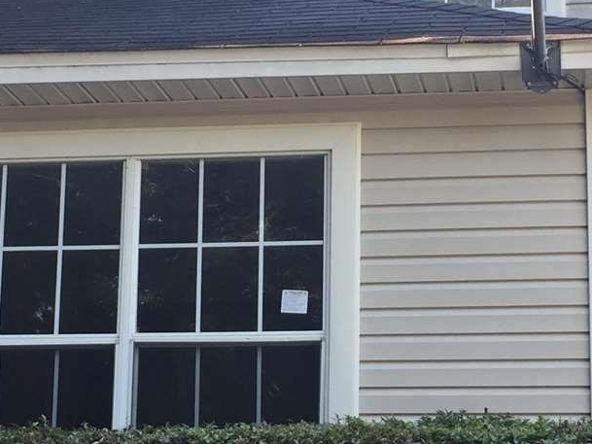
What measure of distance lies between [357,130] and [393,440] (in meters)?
1.79

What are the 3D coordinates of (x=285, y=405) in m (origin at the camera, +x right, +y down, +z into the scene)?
(-0.05, 0.85, 5.47)

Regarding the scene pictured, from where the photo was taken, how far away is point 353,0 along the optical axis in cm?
630

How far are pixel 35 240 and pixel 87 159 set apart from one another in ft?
1.52

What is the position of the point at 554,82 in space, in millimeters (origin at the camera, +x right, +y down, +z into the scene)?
(1100, -595, 5053)

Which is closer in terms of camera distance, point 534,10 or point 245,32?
point 534,10

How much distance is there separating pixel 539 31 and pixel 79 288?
96.9 inches

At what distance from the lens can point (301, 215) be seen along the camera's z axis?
5.63 meters

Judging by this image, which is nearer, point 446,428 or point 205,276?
point 446,428

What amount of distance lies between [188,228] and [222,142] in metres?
0.44

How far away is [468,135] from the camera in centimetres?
555

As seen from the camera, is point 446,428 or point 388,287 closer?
point 446,428

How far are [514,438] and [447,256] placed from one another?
54.5 inches

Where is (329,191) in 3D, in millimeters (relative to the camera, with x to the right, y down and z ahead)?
(156, -141, 5594)

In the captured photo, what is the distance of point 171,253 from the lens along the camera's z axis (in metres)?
5.68

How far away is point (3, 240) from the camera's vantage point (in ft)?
19.1

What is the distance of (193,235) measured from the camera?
568 cm

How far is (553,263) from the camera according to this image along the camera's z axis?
5380 millimetres

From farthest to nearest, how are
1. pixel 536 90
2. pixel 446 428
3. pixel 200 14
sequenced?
1. pixel 200 14
2. pixel 536 90
3. pixel 446 428

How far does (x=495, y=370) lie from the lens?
536cm

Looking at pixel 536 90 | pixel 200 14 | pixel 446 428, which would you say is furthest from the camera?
pixel 200 14

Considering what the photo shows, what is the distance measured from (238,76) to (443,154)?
103cm

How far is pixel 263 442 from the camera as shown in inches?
171
